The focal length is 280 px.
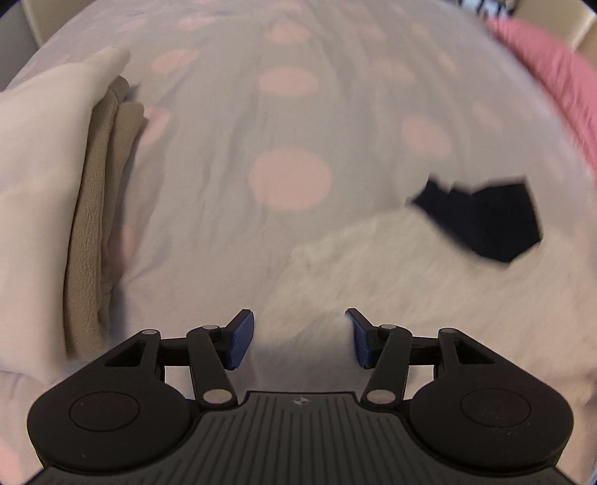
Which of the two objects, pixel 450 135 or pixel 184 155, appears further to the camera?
pixel 450 135

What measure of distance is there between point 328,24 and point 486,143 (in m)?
0.33

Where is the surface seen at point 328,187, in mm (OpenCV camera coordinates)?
(24, -56, 238)

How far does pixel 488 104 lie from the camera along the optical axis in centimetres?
36.5

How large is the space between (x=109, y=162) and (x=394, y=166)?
266 mm

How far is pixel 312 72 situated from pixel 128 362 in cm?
35.3

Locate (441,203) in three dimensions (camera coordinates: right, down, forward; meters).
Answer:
(0.109, -0.038, 0.196)

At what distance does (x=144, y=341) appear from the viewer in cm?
8.4

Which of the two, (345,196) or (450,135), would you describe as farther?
(450,135)

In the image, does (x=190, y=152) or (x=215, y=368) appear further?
(x=190, y=152)

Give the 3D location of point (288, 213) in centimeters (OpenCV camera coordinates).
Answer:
(-1.0, -3.0, 22.3)

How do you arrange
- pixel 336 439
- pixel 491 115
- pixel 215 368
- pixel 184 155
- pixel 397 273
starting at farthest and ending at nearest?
pixel 491 115, pixel 184 155, pixel 397 273, pixel 215 368, pixel 336 439

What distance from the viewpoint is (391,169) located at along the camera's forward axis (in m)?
0.26

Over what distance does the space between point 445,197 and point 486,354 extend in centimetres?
15.5

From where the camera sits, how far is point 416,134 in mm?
287

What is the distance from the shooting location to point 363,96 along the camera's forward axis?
29.7cm

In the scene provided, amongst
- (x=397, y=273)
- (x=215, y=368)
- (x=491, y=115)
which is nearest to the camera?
(x=215, y=368)

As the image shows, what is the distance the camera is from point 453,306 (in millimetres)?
196

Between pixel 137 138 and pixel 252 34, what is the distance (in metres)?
0.25

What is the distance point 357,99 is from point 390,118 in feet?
0.14

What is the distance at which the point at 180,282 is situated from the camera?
189 millimetres

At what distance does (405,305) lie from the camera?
19.2cm

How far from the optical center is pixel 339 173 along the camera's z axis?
0.806ft
